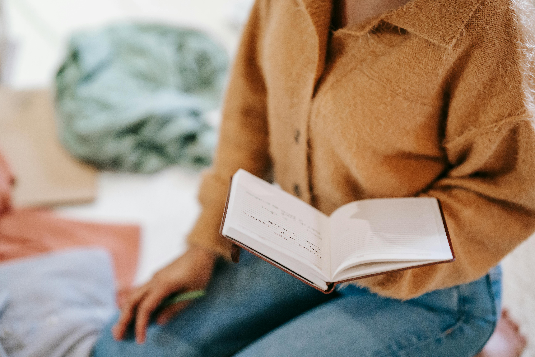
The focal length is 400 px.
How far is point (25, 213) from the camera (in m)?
0.88
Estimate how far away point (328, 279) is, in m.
0.41
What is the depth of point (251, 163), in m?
0.63
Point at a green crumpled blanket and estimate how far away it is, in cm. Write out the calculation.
Position in the image: (139, 96)
Endpoints: (57, 111), (222, 83)
Apparent size = sqrt((222 - 57)^2 + (111 - 83)^2) = 167 px
Physical size: about 44.0 cm
Distance = focal length * physical size / apparent size = 400 * 44.0 / 167 = 105.4 cm
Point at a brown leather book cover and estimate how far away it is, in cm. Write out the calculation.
Position in the image: (293, 273)
Endpoints: (230, 248), (453, 260)
Apparent size = sqrt((453 - 230)^2 + (260 - 248)^2) = 223 px
Physical size: about 22.7 cm
Distance = focal length * physical size / apparent size = 400 * 22.7 / 223 = 40.7 cm
